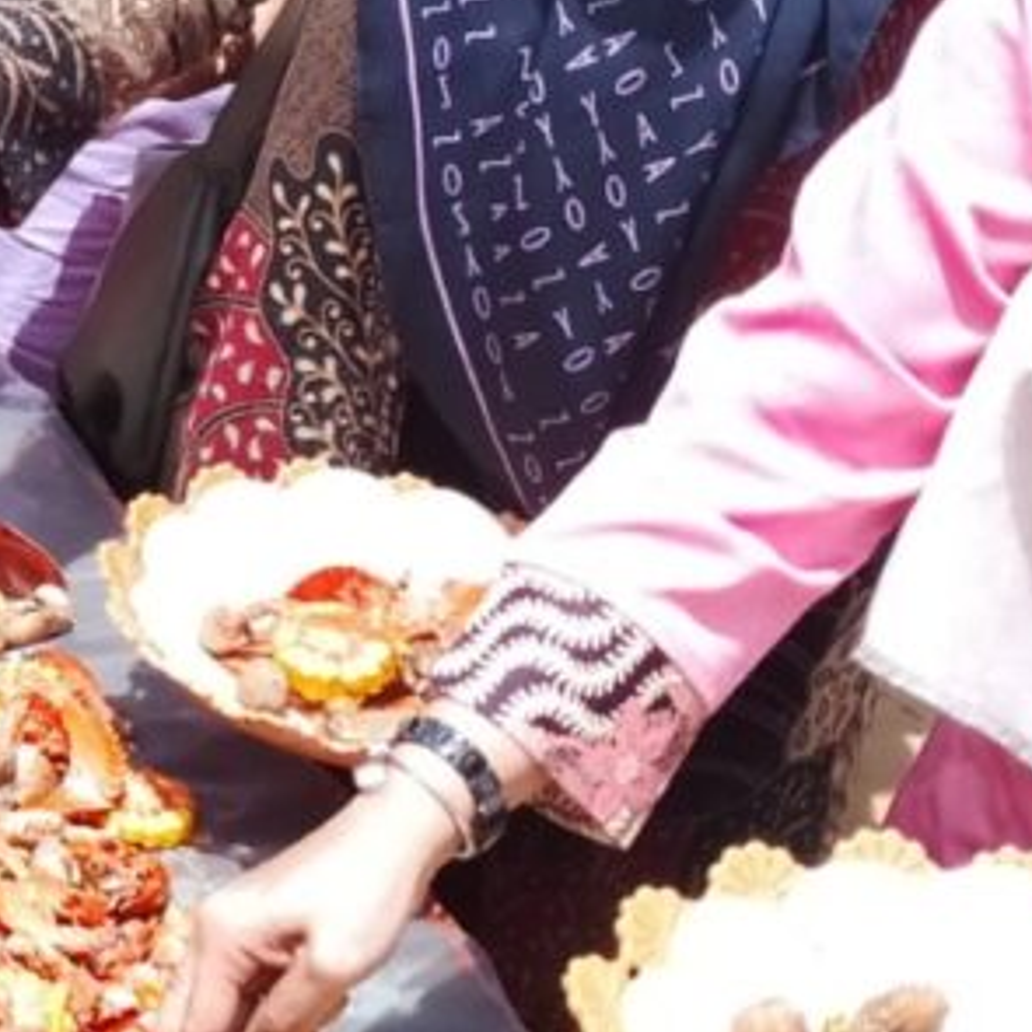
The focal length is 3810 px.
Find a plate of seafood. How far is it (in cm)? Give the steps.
Pixel: (302, 596)
Edge pixels: (110, 603), (488, 589)
Span in the image = sqrt((488 - 110)**2 + (603 - 589)**2) = 378 px
Physical span ~ 19.7 cm
Distance = focal length * physical span / span in the image = 3810 * 19.7 / 378 = 198.6 cm
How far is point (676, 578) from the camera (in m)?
1.740
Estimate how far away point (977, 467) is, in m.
1.708
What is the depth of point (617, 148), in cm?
200.2
